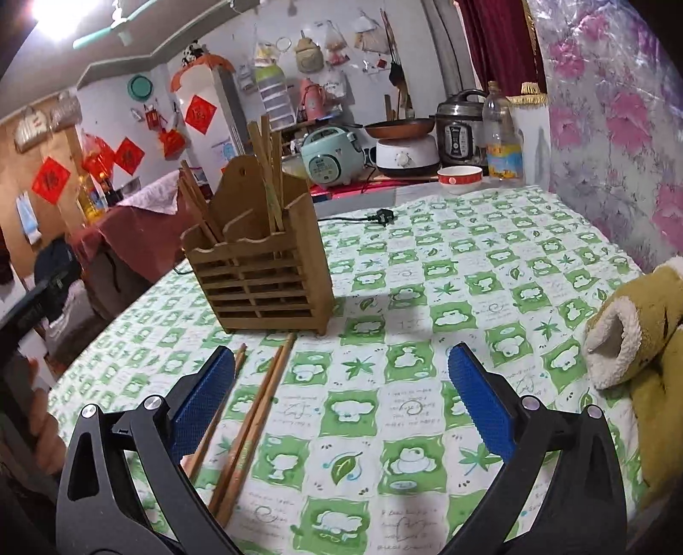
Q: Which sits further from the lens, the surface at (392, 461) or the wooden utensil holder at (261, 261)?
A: wooden utensil holder at (261, 261)
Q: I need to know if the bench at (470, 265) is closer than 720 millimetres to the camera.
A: Yes.
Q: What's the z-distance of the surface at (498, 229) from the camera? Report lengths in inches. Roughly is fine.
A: 15
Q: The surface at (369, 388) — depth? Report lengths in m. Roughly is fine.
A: 0.20
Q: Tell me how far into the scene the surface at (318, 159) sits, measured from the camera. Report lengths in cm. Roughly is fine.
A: 84
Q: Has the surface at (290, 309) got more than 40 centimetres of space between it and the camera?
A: No.
